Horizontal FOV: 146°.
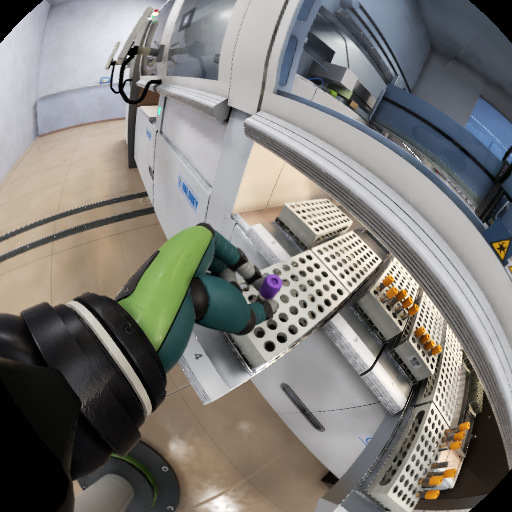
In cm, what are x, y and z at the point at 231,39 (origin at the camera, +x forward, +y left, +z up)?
(27.6, 5.9, 52.2)

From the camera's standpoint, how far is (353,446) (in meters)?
0.391

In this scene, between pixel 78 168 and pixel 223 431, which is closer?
pixel 223 431

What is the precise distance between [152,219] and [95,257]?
582mm

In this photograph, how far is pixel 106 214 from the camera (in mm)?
1374

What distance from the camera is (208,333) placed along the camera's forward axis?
0.264 meters

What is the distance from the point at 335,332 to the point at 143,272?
350mm

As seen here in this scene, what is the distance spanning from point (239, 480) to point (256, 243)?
3.710ft

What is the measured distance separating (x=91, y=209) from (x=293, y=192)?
176.5 centimetres

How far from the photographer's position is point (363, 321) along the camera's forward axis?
356 millimetres

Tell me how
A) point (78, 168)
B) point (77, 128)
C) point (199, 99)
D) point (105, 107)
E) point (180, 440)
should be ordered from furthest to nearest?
point (105, 107) > point (77, 128) > point (78, 168) > point (180, 440) > point (199, 99)

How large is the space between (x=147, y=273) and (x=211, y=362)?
0.201 m

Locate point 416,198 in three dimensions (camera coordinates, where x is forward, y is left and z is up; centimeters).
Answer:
(18.9, -20.3, 7.3)

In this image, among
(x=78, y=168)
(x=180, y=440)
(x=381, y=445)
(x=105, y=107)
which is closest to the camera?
(x=381, y=445)

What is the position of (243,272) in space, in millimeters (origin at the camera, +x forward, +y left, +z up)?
(180, 11, -15)

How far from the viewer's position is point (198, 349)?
24.2 cm

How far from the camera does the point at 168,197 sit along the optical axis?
1.004m

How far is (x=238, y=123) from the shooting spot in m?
0.426

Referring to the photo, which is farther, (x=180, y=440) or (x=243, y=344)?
(x=180, y=440)

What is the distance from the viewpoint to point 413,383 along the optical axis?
10.80 inches

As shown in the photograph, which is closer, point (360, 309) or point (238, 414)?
point (360, 309)

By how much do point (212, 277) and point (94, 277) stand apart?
4.516 feet

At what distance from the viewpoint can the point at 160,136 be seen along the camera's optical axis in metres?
0.924
